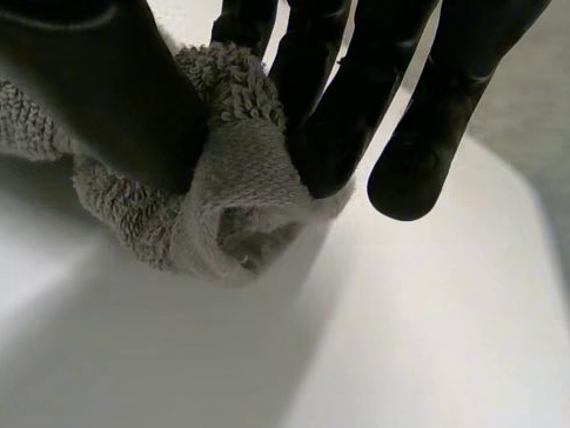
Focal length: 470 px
The spot at pixel (497, 392) — depth? Answer in mm.
Answer: Roughly 288 mm from the viewpoint.
I'm checking: the spot at pixel (135, 392) further than 390 mm from the camera?
Answer: No.
How far does the camera sit from the spot at pixel (443, 410)? Answer in mm.
Answer: Roughly 250 mm.
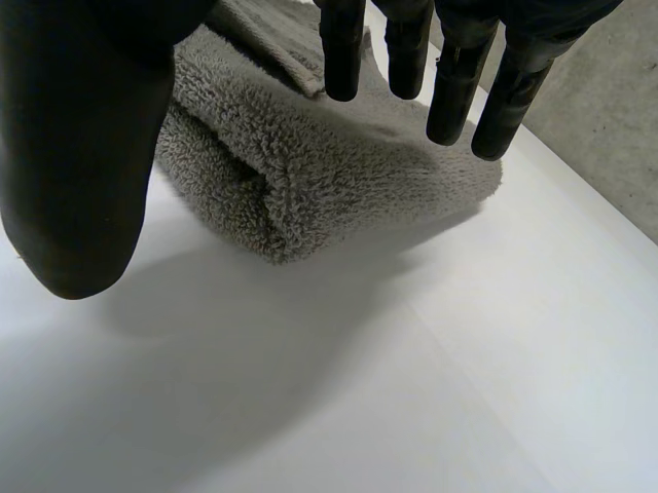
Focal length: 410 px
The spot at pixel (191, 325) — depth? Answer in mm.
Answer: Roughly 134 mm from the viewpoint.
I'm checking: the spot at pixel (356, 328) further than 80 mm from the camera?
Answer: Yes.
How far does the camera sit from the spot at pixel (541, 106)? Answer in mm.
Answer: Roughly 617 mm.
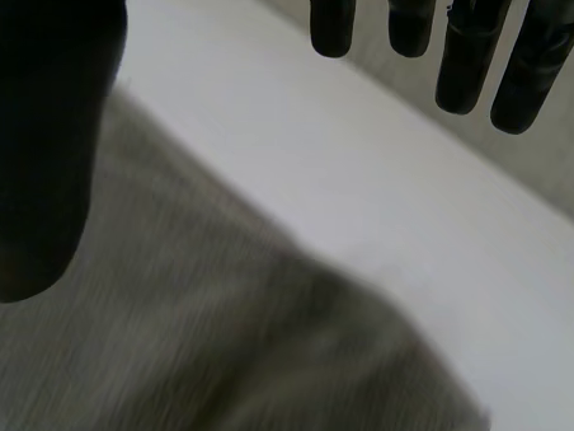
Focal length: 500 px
The spot at pixel (551, 95) — depth? Answer in mm.
Answer: Roughly 562 mm from the viewpoint.
I'm checking: the spot at pixel (354, 108) further than 1100 mm from the camera?
Answer: No.
How far does the camera sit from the spot at pixel (450, 332)? Answer in mm.
Answer: Roughly 348 mm.
